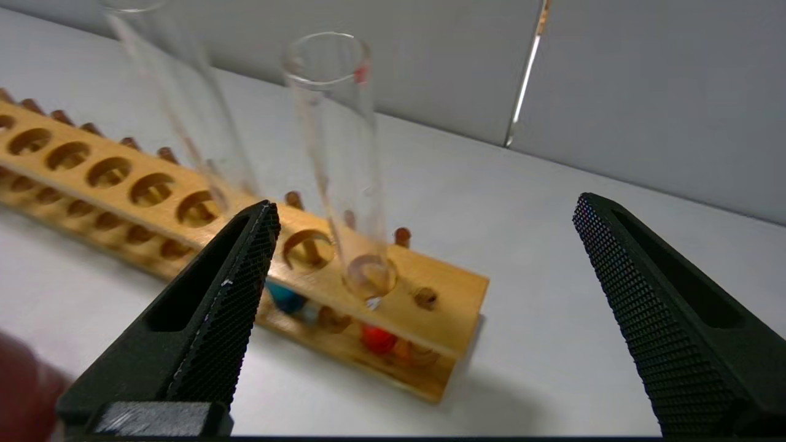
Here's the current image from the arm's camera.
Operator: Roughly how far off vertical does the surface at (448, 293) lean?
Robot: About 86 degrees.
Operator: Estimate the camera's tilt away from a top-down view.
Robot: About 39 degrees.
